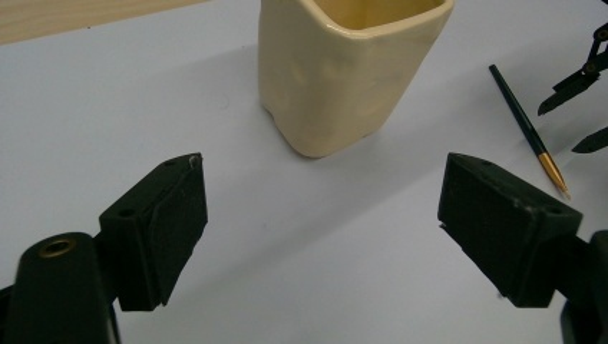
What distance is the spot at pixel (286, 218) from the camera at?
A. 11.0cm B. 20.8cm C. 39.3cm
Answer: B
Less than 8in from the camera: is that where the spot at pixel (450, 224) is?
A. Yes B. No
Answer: A
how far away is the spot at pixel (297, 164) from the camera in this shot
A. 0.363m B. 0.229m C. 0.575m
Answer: B
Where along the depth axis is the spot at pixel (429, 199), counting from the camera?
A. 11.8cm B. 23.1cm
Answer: B
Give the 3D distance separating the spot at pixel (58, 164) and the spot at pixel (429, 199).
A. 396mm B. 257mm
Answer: B
